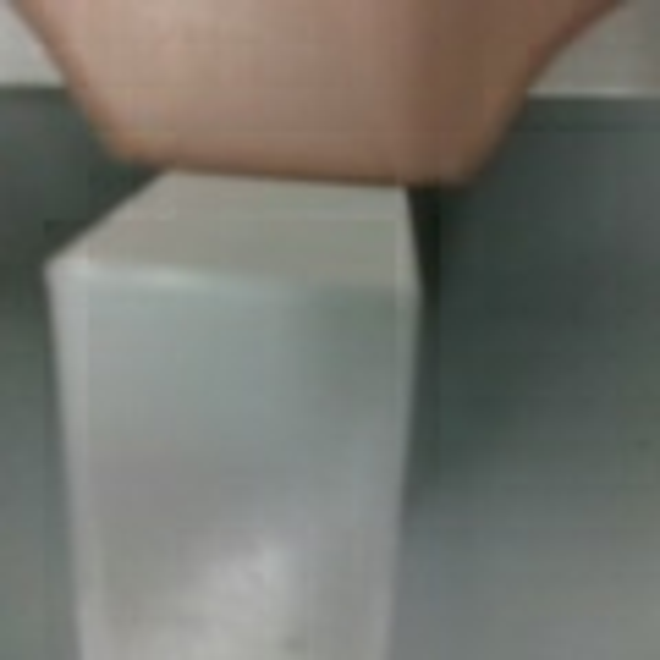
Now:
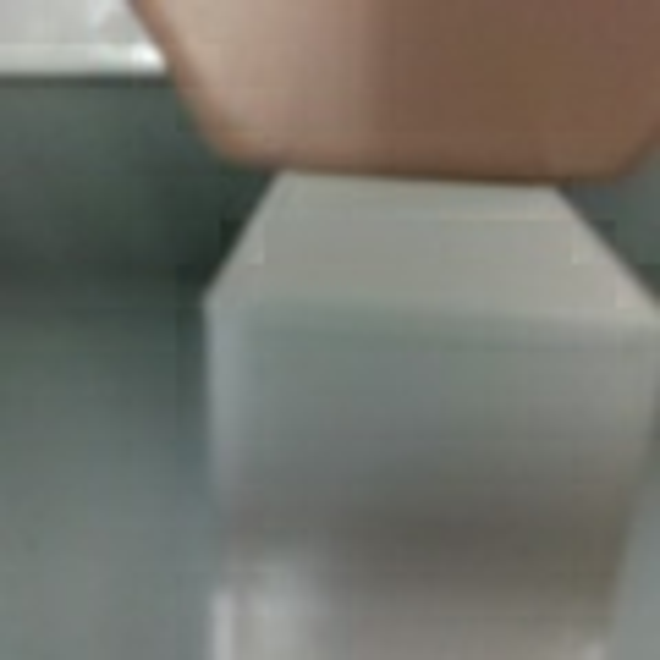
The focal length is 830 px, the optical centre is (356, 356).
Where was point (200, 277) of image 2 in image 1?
hidden
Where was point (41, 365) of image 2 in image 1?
out of view
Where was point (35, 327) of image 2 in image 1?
out of view
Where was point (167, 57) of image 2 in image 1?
[57, 60]
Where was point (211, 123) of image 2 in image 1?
[100, 122]
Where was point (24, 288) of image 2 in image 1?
out of view
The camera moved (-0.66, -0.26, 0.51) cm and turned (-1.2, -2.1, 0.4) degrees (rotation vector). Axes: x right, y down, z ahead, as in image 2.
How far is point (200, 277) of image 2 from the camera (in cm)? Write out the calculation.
Same point in image 1: hidden, so can't triangulate
Depth by eye ≈ 11.3 cm
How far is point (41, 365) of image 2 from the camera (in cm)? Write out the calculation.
Same point in image 1: out of view, so can't triangulate
Depth by eye ≈ 11.9 cm
